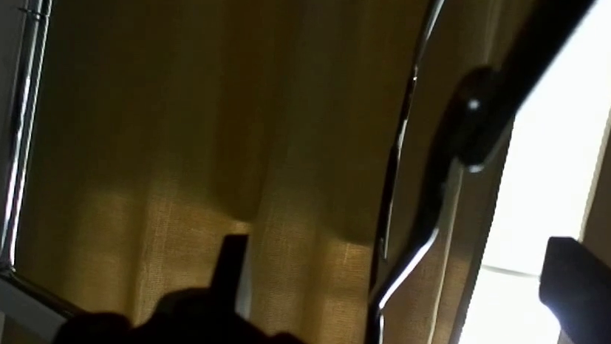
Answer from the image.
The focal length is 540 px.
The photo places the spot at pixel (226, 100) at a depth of 1025 millimeters.
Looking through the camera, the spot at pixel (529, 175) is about 1032 millimeters away.
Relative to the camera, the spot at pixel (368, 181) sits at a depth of 989 millimeters.
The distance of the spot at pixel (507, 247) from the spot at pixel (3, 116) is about 900 millimeters.
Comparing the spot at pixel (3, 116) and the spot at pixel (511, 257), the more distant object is the spot at pixel (511, 257).
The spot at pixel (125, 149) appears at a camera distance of 1042 millimeters.
